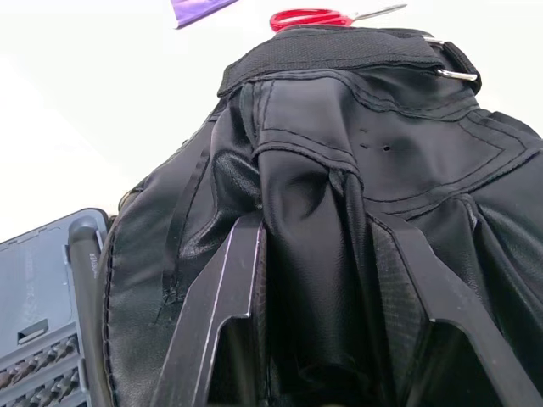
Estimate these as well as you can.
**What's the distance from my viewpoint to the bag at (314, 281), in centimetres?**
8

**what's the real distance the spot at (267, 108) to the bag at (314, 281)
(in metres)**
0.06

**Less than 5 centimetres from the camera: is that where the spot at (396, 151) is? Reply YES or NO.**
NO

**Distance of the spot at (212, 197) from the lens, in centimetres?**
10

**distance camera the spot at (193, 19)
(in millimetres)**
379

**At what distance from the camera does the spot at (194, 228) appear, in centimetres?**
10

